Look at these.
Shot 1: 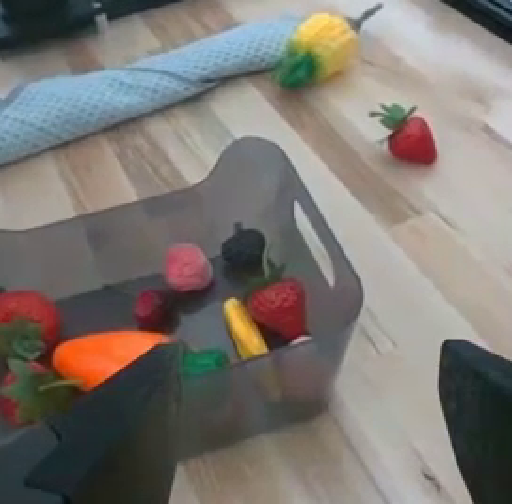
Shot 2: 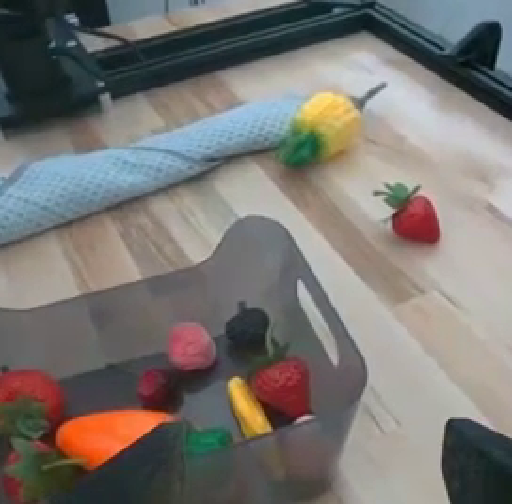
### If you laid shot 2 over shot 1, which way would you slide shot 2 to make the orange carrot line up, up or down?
up

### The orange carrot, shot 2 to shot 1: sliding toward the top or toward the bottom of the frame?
toward the top

